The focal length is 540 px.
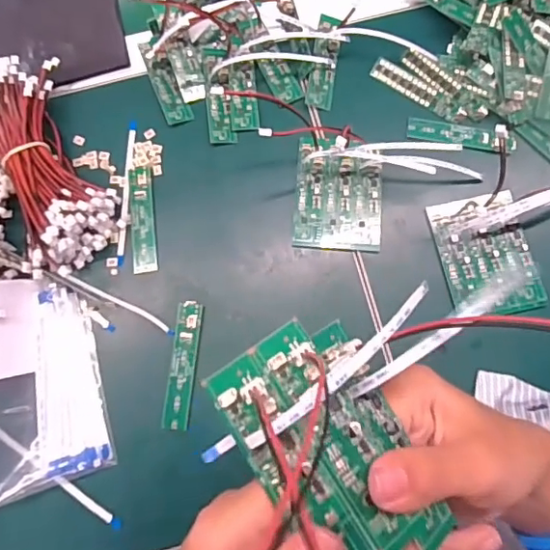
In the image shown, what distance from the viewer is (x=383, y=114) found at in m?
0.419

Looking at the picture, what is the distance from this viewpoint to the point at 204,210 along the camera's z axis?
1.391 ft

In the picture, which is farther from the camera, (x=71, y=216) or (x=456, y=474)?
(x=71, y=216)

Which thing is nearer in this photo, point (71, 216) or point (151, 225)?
point (71, 216)

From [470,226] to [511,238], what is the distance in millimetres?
31

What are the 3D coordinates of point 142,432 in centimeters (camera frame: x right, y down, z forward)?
(-9.1, 10.4, 40.6)

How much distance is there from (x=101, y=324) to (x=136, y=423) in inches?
2.90

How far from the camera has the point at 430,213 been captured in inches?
16.00

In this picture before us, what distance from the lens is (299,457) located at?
218mm

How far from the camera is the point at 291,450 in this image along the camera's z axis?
0.218 m

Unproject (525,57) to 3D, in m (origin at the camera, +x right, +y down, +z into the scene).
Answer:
(0.196, -0.169, 0.389)

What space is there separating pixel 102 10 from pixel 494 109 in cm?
34.9

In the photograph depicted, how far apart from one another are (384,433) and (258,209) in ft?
0.748

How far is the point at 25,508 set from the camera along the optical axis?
407 millimetres

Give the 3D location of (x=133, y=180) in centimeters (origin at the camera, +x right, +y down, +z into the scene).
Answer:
(-11.2, -7.7, 42.6)

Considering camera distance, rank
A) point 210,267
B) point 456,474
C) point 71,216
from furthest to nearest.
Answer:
point 210,267 → point 71,216 → point 456,474

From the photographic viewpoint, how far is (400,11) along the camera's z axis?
1.424ft

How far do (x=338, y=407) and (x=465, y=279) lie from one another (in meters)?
0.212

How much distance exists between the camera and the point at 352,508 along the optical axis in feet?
0.716

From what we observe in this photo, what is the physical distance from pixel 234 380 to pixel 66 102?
0.327 metres

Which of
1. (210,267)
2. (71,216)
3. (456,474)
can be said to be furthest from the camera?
(210,267)

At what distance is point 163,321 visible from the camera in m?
0.414
